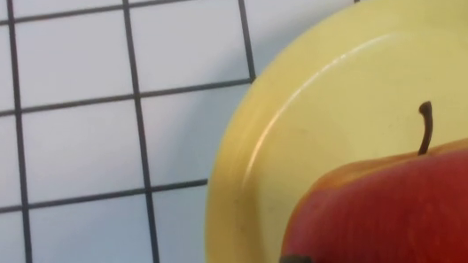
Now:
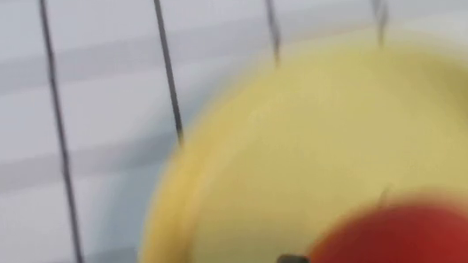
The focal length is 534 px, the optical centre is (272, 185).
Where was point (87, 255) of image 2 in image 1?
[151, 178]
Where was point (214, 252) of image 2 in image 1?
[280, 182]
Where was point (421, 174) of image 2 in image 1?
out of view
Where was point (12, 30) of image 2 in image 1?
out of view
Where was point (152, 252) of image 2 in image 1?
[219, 178]
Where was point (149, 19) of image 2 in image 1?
out of view
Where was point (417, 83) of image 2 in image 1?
out of view
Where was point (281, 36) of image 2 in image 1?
out of view
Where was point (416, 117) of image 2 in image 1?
out of view
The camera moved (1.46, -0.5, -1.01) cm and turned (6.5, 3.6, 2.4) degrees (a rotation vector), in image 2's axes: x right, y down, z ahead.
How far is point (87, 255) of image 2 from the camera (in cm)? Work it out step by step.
In image 1: (151, 178)
Lens distortion: small
Corrected for the turn = (151, 178) rotated by (-6.5, -3.6, -2.4) degrees = (115, 245)
Parallax in x = 115 - 87 = 28 px
Pixels from centre = 115 - 272 = -157 px
Depth = (focal length × move right - pixels from centre × move ahead) / parallax = (534 × 1.46 - (-157) × (-1.01)) / 28 = (779.64 - 158.57) / 28 = 621.07 / 28 = 22.2 cm
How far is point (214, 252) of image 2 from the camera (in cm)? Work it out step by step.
In image 1: (280, 182)
Lens distortion: small
Corrected for the turn = (280, 182) rotated by (-6.5, -3.6, -2.4) degrees = (247, 243)
Parallax in x = 247 - 214 = 33 px
Pixels from centre = 247 - 272 = -25 px
Depth = (focal length × move right - pixels from centre × move ahead) / parallax = (534 × 1.46 - (-25) × (-1.01)) / 33 = (779.64 - 25.25) / 33 = 754.39 / 33 = 22.9 cm
